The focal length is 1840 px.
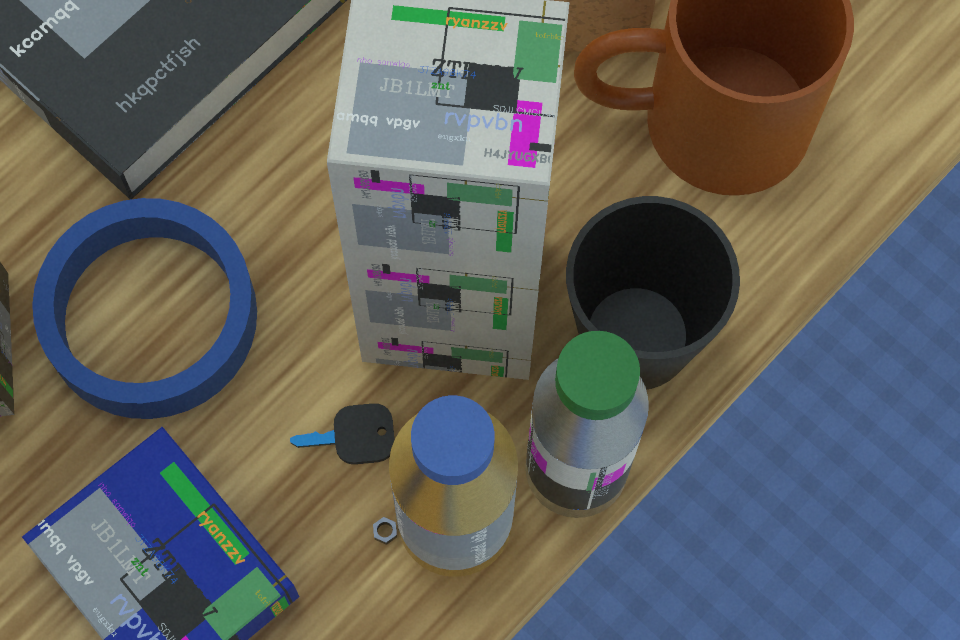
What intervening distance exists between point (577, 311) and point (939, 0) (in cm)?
26.7

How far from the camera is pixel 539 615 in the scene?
4.872ft

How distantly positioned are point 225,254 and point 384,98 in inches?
8.21

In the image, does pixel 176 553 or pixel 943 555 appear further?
pixel 943 555

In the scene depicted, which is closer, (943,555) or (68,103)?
(68,103)

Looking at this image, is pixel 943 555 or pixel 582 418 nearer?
pixel 582 418

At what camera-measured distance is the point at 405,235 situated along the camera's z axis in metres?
0.658

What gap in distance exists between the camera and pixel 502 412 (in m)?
0.801

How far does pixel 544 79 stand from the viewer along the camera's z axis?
61.4 centimetres

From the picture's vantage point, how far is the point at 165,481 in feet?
2.499

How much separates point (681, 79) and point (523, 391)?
0.498 feet

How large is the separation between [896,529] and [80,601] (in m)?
0.918

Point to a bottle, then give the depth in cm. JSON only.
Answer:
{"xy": [454, 486], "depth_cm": 66.9}

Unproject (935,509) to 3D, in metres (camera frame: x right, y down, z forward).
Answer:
(0.376, 0.156, 1.516)

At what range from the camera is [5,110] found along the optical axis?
2.778 feet

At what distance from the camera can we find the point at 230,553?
0.752 meters

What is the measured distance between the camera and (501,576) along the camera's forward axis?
0.778 m

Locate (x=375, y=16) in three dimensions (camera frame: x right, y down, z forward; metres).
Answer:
(-0.035, -0.103, 0.621)
